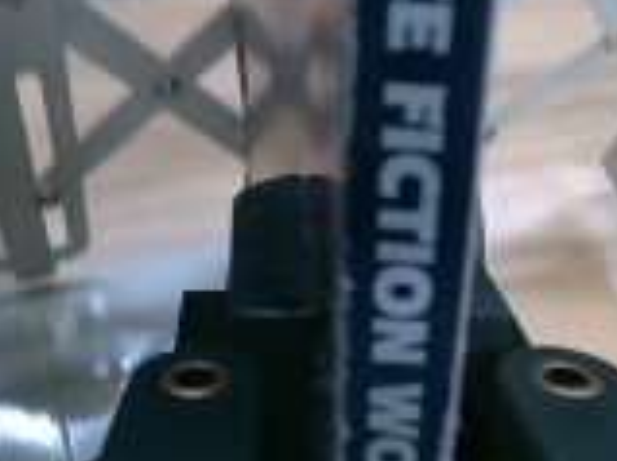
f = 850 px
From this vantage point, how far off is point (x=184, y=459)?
I'd estimate 2.5 inches.
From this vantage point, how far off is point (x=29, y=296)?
I'd estimate 12.2 inches.
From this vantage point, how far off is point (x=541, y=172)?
I'd estimate 14.9 inches.
